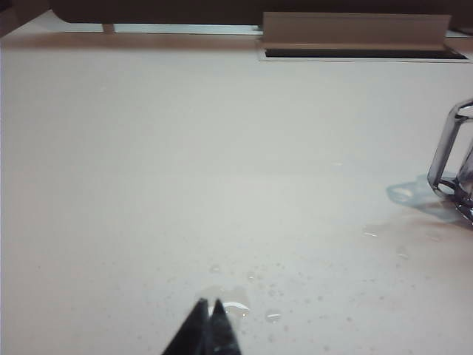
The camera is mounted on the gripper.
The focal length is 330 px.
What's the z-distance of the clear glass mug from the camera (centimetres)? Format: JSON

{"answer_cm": 29.6}

